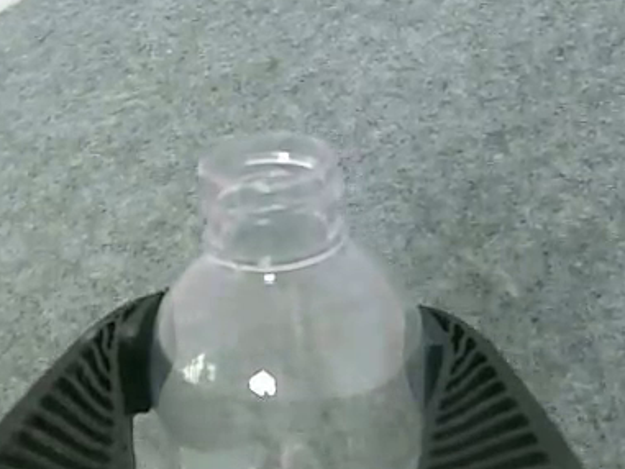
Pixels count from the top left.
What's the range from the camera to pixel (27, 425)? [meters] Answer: 0.098 meters
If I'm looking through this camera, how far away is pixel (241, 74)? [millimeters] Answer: 338 millimeters
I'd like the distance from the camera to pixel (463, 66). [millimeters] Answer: 309 millimeters
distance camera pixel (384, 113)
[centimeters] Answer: 30.6 centimeters
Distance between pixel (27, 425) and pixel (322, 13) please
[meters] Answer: 0.282 meters
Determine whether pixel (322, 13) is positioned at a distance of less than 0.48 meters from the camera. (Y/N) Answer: Y
